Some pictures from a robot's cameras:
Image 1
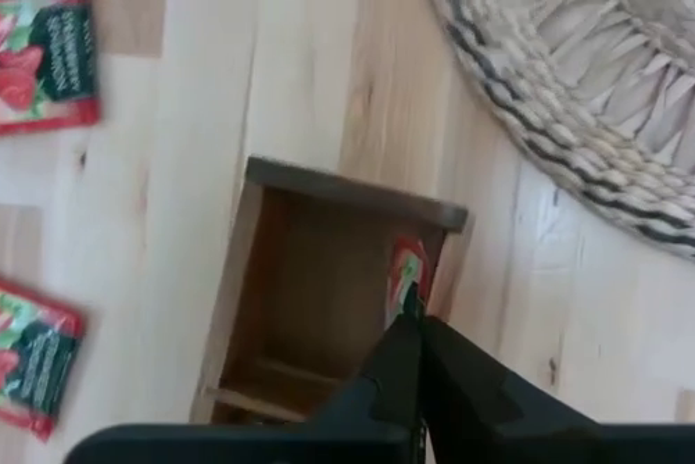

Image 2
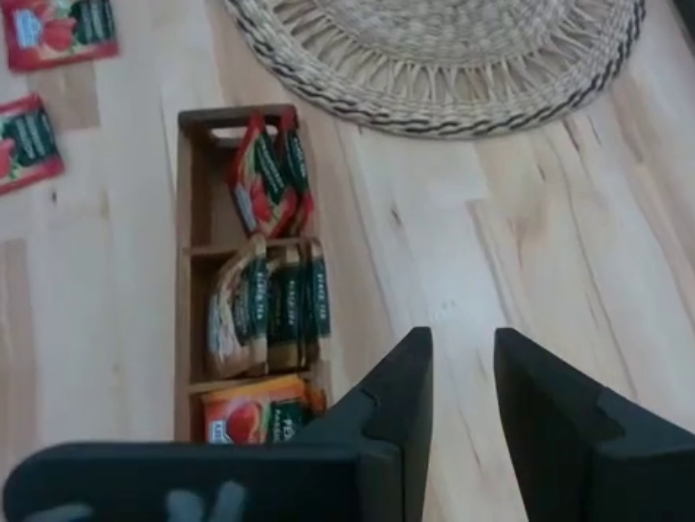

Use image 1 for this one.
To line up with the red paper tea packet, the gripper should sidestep left.
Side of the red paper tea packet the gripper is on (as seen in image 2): right
